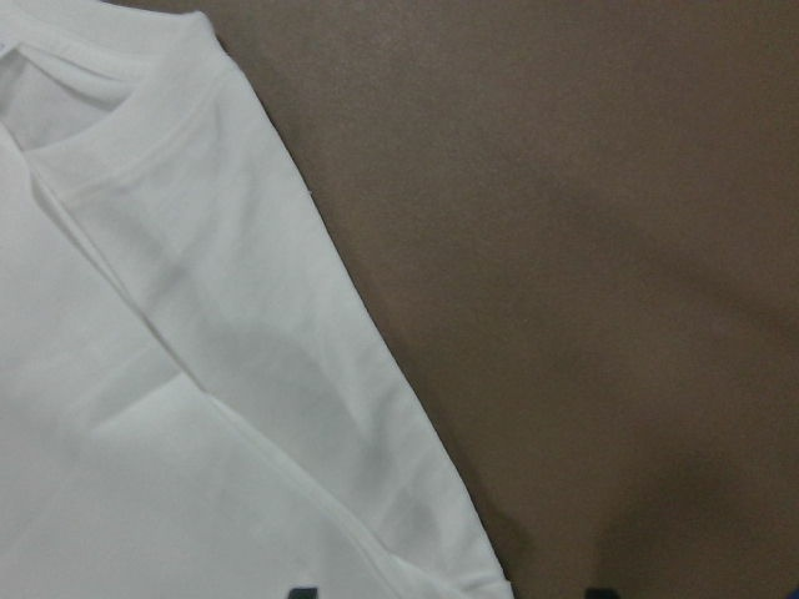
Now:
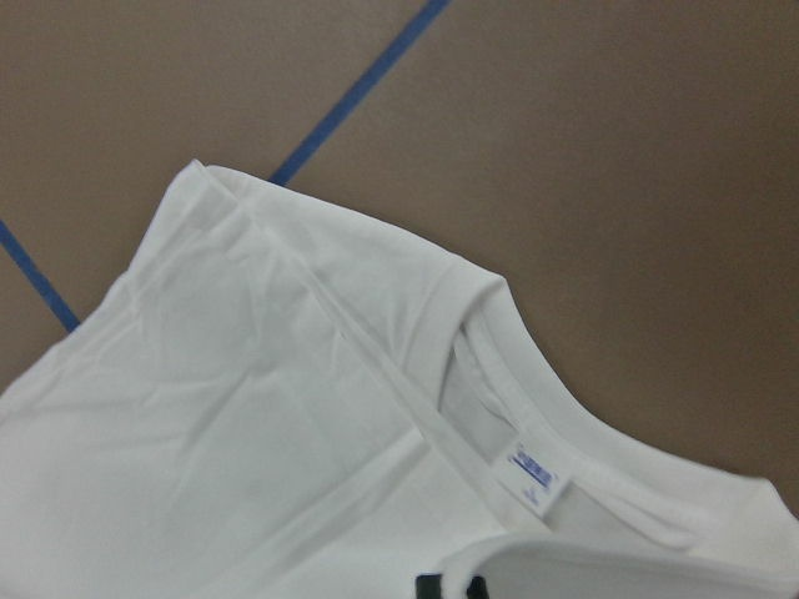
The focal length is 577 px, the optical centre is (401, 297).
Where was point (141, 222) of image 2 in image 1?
out of view
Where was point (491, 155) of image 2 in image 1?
out of view
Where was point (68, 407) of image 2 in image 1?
out of view
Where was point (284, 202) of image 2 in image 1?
out of view
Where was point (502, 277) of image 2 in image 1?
out of view
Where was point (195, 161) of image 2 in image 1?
out of view
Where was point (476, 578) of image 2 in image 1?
out of view
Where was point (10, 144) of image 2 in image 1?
out of view
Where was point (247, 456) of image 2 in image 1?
out of view
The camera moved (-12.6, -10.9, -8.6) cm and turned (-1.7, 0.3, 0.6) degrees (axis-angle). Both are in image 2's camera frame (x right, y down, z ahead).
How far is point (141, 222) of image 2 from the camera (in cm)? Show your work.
In image 1: out of view, so can't triangulate
Depth by eye ≈ 34.5 cm
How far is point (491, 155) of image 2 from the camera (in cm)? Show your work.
In image 1: out of view, so can't triangulate
Depth by eye ≈ 29.7 cm
